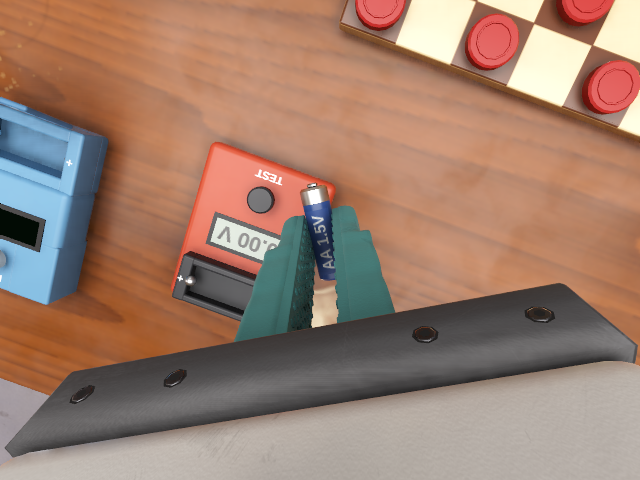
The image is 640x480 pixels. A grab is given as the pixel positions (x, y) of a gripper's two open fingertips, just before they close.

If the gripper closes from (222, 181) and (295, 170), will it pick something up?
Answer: No

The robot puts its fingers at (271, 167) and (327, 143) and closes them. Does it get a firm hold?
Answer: No

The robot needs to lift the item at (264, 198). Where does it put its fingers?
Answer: [[253, 170], [271, 228]]

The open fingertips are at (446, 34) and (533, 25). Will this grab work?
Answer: Yes

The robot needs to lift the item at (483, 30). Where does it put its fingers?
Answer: [[463, 10], [514, 78]]

